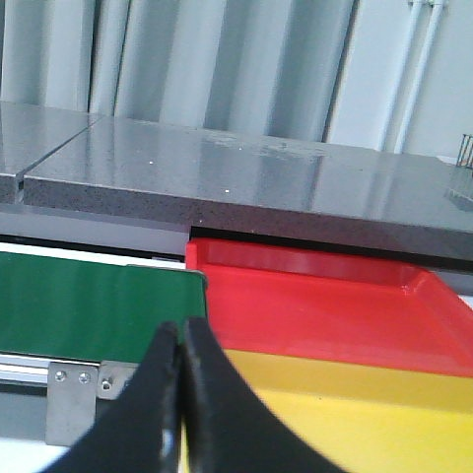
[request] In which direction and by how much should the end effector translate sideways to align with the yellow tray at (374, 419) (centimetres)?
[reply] 15.7 to the right
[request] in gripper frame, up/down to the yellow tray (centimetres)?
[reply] 22.1 down
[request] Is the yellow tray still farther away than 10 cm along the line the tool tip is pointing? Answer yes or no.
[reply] yes
